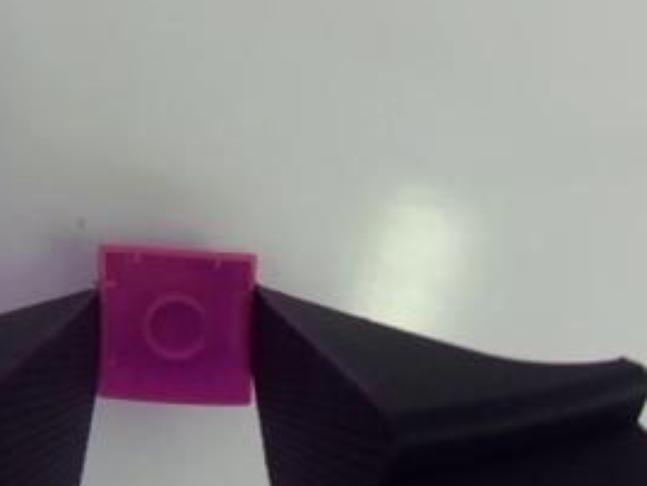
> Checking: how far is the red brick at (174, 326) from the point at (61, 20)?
around 8.9 centimetres
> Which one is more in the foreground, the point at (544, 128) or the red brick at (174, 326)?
the red brick at (174, 326)
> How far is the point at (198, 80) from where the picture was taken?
around 13.6 centimetres
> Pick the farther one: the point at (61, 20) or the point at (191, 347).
the point at (61, 20)
